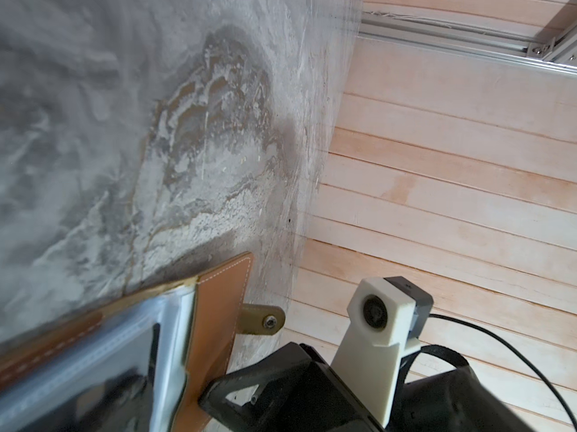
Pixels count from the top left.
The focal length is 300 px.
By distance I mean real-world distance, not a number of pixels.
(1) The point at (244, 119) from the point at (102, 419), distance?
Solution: 12.7 centimetres
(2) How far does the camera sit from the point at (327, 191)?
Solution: 67.4 centimetres
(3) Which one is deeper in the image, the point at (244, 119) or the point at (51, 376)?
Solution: the point at (244, 119)
